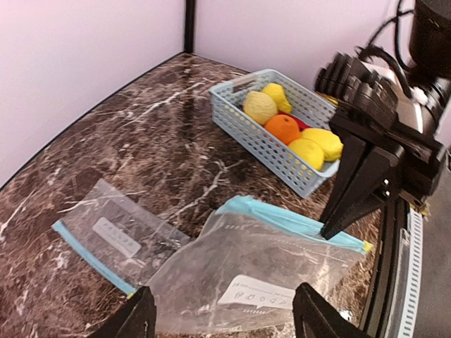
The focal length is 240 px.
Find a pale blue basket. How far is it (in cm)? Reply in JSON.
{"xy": [246, 130], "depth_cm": 45.8}
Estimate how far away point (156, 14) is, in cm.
61.0
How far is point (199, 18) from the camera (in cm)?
74.0
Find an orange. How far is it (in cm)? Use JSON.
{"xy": [283, 129], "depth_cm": 45.0}
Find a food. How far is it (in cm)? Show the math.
Position in the image: (310, 148)
Edge pixels: (295, 140), (324, 163)
Size in pixels = sqrt((324 - 295)^2 + (163 - 140)^2) = 37 px
Real size ≈ 6.7 cm
Depth = focal length * real size / size in pixels = 240 * 6.7 / 37 = 43.5 cm
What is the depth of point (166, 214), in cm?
38.6
